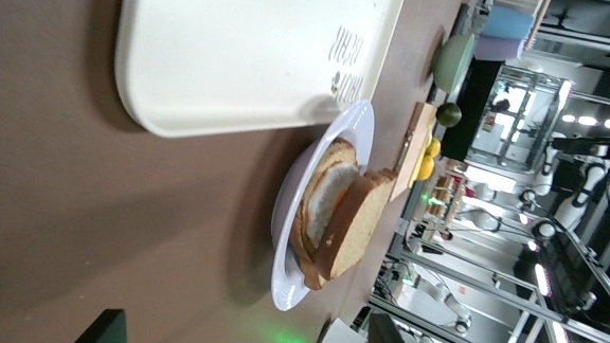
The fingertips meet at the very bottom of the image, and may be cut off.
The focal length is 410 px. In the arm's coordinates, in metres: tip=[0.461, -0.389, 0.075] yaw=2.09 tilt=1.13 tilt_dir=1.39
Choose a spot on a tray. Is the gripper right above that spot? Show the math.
Tray: pixel (257, 24)
Spot straight below the gripper: (105, 253)
Gap right in the image ≈ 0.135 m
Gap up in the image ≈ 0.068 m
Image right, in the arm's axes = (cos(yaw), sin(yaw)) = (cos(2.09), sin(2.09)) = (-0.496, 0.868)
Image up, in the arm's axes = (-sin(yaw), cos(yaw)) = (-0.868, -0.496)
Move = gap right × image right + gap up × image up = 0.135 × (-0.496, 0.868) + 0.068 × (-0.868, -0.496) = (-0.126, 0.083) m
New position = tip + move = (0.461, -0.389) + (-0.126, 0.083) = (0.335, -0.306) m
Distance to move = √((-0.126)² + 0.083²) = 0.151 m
Lined up (within 0.02 m)? 0.151 ≥ 0.02, so no
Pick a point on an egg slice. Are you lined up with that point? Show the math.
Egg slice: pixel (336, 180)
Spot straight below the gripper: (105, 253)
Gap right in the image ≈ 0.220 m
Gap up in the image ≈ -0.104 m (as if seen from straight overhead; perspective puts the point's pixel above the landing spot)
Image right, in the arm's axes = (cos(yaw), sin(yaw)) = (cos(2.09), sin(2.09)) = (-0.496, 0.868)
Image up, in the arm's axes = (-sin(yaw), cos(yaw)) = (-0.868, -0.496)
Move = gap right × image right + gap up × image up = 0.220 × (-0.496, 0.868) + (-0.104) × (-0.868, -0.496) = (-0.019, 0.243) m
New position = tip + move = (0.461, -0.389) + (-0.019, 0.243) = (0.442, -0.146) m
Distance to move = √((-0.019)² + 0.243²) = 0.244 m
Lined up (within 0.02 m)? 0.244 ≥ 0.02, so no
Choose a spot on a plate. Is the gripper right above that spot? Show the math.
Plate: pixel (354, 125)
Spot straight below the gripper: (105, 253)
Gap right in the image ≈ 0.262 m
Gap up in the image ≈ -0.066 m (as if seen from straight overhead; perspective puts the point's pixel above the landing spot)
Image right, in the arm's axes = (cos(yaw), sin(yaw)) = (cos(2.09), sin(2.09)) = (-0.496, 0.868)
Image up, in the arm's axes = (-sin(yaw), cos(yaw)) = (-0.868, -0.496)
Move = gap right × image right + gap up × image up = 0.262 × (-0.496, 0.868) + (-0.066) × (-0.868, -0.496) = (-0.073, 0.260) m
New position = tip + move = (0.461, -0.389) + (-0.073, 0.260) = (0.388, -0.129) m
Distance to move = √((-0.073)² + 0.260²) = 0.270 m
Lined up (within 0.02 m)? 0.270 ≥ 0.02, so no
